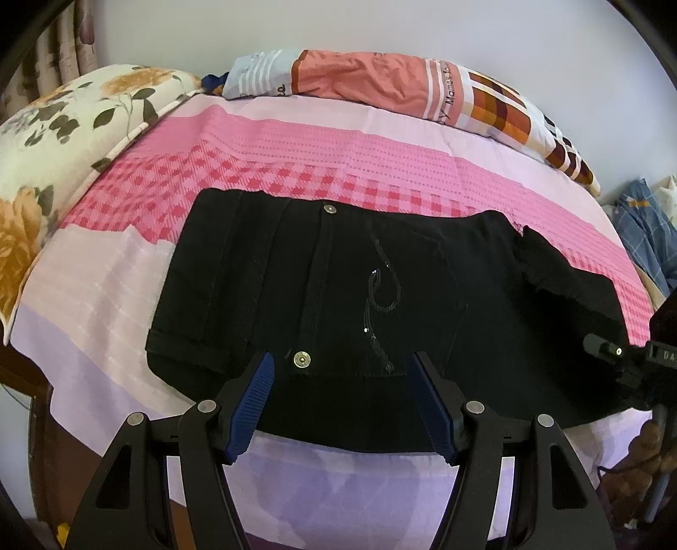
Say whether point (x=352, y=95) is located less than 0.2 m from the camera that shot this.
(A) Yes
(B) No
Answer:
B
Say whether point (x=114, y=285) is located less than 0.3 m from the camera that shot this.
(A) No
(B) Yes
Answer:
B
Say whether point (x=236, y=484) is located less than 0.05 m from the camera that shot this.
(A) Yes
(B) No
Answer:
B
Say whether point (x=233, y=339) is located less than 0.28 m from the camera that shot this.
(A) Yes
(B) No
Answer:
A
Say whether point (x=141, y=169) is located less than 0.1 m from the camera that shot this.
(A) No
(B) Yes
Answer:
A
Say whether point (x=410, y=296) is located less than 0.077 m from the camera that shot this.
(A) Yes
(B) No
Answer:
B
